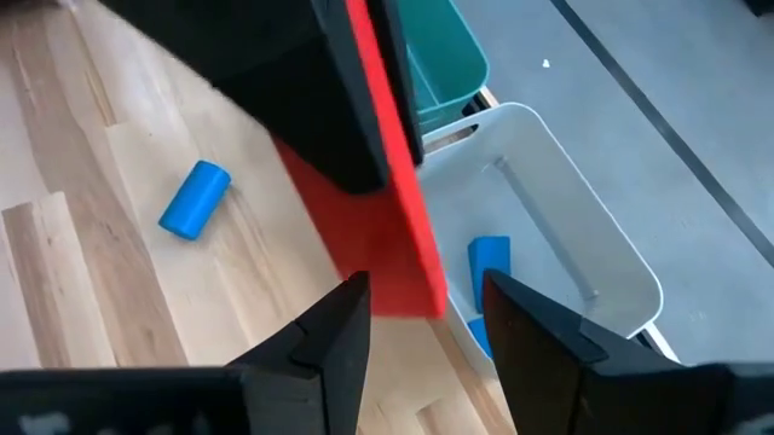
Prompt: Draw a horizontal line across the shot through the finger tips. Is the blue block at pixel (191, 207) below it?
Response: no

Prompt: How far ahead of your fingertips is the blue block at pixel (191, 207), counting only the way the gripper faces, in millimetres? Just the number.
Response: 197

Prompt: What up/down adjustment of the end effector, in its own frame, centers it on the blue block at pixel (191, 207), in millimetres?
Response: down 44

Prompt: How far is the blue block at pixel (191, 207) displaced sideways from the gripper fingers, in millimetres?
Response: left 172

